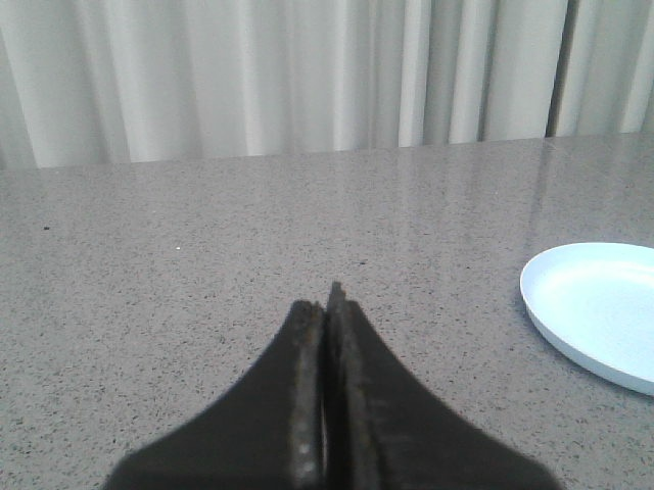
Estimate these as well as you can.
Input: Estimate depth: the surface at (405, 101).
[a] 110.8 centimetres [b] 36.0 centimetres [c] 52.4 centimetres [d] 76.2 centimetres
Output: [d]
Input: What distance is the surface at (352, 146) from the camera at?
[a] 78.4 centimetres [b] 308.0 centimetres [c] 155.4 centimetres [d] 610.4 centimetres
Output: [a]
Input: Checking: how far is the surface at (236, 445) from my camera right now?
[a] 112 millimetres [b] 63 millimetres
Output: [b]
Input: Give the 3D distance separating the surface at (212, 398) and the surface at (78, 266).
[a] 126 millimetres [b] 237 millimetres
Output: [b]
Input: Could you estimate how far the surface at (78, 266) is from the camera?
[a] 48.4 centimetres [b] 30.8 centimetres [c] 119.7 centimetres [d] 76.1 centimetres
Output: [a]
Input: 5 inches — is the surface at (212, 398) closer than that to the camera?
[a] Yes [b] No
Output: [b]
